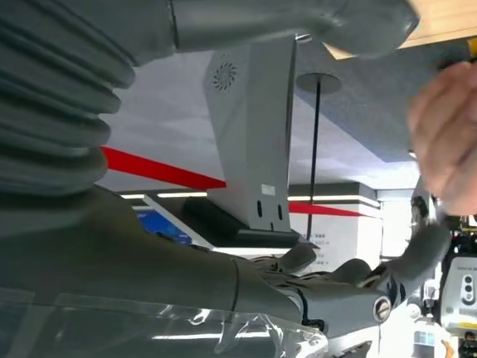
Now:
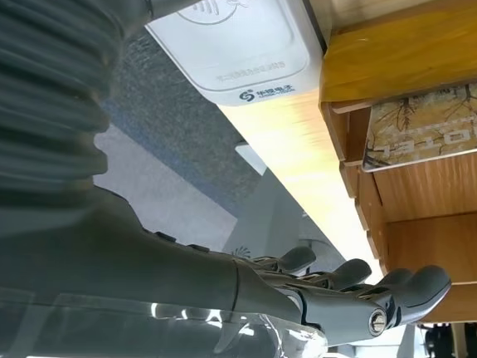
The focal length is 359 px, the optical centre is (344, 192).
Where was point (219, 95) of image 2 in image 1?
out of view
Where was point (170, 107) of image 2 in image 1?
out of view
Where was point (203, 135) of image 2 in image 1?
out of view
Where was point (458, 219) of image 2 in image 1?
out of view
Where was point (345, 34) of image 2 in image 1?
out of view
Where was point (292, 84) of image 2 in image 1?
out of view
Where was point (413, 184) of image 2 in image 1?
out of view
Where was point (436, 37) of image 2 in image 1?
out of view
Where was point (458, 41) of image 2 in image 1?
out of view
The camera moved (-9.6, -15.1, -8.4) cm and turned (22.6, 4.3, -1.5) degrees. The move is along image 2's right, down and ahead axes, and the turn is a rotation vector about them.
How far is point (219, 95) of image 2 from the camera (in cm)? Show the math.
Same point in image 1: out of view, so can't triangulate
Depth by eye ~ 22.3 cm
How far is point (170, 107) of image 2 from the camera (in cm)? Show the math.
Same point in image 1: out of view, so can't triangulate
Depth by eye ~ 132.5 cm
